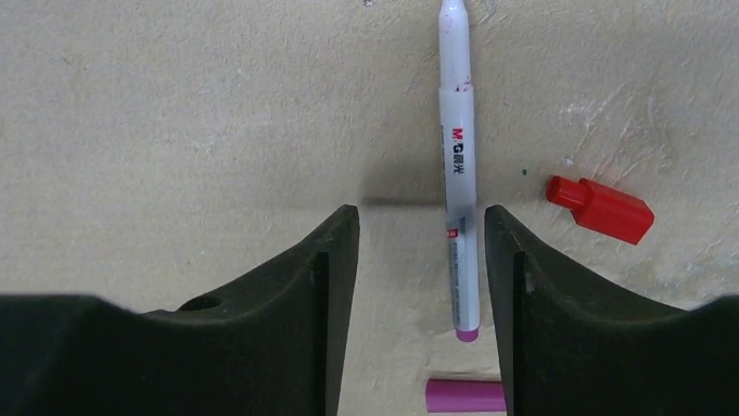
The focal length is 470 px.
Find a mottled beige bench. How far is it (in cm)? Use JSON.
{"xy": [120, 62], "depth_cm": 13.5}
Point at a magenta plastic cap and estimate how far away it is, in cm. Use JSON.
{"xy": [464, 395], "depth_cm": 19.6}
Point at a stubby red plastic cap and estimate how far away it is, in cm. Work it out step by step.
Location: (600, 209)
Opposite edges: (546, 188), (650, 227)
Size in pixels = √((650 - 546)² + (227 - 188)²) = 111 px
Real size ≈ 3.6 cm
Depth = focal length · real size / size in pixels = 470 · 3.6 / 111 = 15.2 cm
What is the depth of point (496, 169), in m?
0.154
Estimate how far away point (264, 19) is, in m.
0.130
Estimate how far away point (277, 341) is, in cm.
6.7
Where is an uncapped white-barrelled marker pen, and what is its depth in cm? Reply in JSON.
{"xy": [457, 149], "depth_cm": 14.4}
